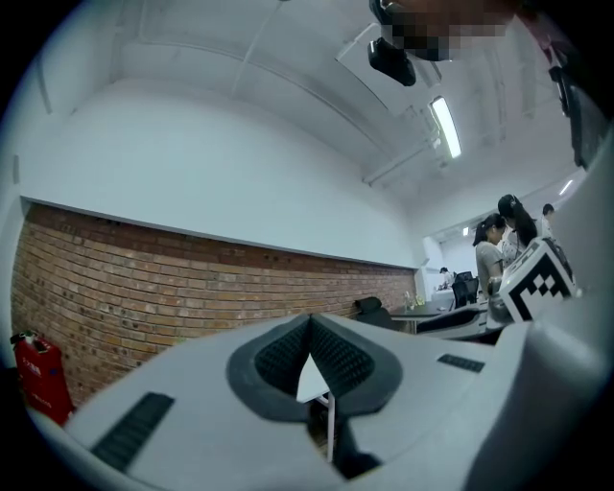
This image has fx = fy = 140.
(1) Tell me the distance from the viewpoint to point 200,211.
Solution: 72.3 centimeters.
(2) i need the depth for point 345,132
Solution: 167.1 centimeters.
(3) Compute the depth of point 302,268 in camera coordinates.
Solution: 118.5 centimeters.
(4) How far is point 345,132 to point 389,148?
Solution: 84.3 centimeters.
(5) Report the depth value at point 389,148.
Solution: 190.7 centimeters.
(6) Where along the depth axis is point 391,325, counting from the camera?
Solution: 126.4 centimeters.
